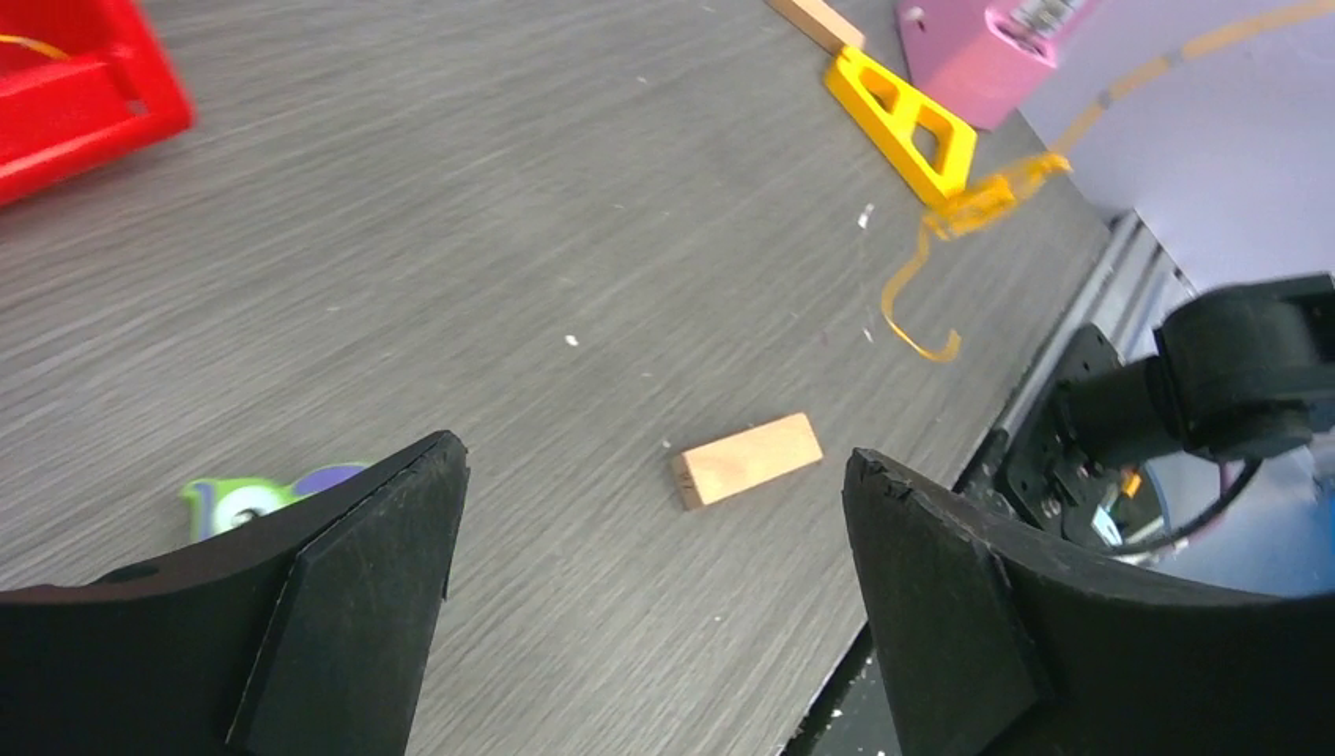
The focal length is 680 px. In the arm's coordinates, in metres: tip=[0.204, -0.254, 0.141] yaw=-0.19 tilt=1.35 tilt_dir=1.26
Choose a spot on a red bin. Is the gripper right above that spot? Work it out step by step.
Red bin: pixel (95, 103)
Going straight down, the gripper lands at: (497, 562)
Offset right in the picture ≈ -0.149 m
Offset up in the picture ≈ 0.118 m
Picture right, in the arm's axes = (cos(yaw), sin(yaw)) = (cos(-0.19), sin(-0.19)) = (0.982, -0.189)
Picture up, in the arm's axes = (-sin(yaw), cos(yaw)) = (0.189, 0.982)
Move = offset right × picture right + offset up × picture up = -0.149 × (0.982, -0.189) + 0.118 × (0.189, 0.982) = (-0.124, 0.144) m
New position = tip + move = (0.204, -0.254) + (-0.124, 0.144) = (0.080, -0.110) m
Distance to move = √((-0.124)² + 0.144²) = 0.190 m
Lined up (within 0.02 m)? 0.190 ≥ 0.02, so no
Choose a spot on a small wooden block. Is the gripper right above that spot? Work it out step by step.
Small wooden block: pixel (748, 457)
Going straight down, the gripper lands at: (497, 562)
Offset right in the picture ≈ 0.106 m
Offset up in the picture ≈ 0.054 m
Picture right, in the arm's axes = (cos(yaw), sin(yaw)) = (cos(-0.19), sin(-0.19)) = (0.982, -0.189)
Picture up, in the arm's axes = (-sin(yaw), cos(yaw)) = (0.189, 0.982)
Move = offset right × picture right + offset up × picture up = 0.106 × (0.982, -0.189) + 0.054 × (0.189, 0.982) = (0.114, 0.033) m
New position = tip + move = (0.204, -0.254) + (0.114, 0.033) = (0.318, -0.221) m
Distance to move = √(0.114² + 0.033²) = 0.119 m
Lined up (within 0.02 m)? 0.119 ≥ 0.02, so no
